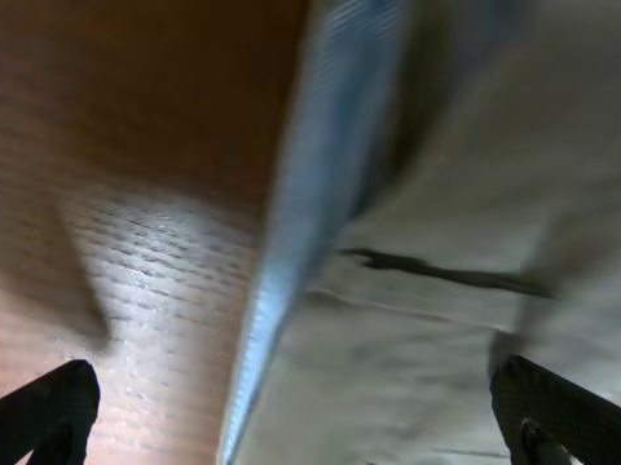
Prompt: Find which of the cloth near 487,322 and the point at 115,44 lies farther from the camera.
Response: cloth near 487,322

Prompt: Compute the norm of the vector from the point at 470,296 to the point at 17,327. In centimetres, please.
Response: 10

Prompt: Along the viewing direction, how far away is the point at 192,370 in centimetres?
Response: 10

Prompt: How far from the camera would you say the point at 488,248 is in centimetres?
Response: 10

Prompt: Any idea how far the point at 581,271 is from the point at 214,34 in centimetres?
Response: 10

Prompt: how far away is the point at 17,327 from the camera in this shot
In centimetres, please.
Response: 9

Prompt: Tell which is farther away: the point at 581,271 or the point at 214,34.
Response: point at 581,271

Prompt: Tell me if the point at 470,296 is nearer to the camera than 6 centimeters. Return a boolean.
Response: False

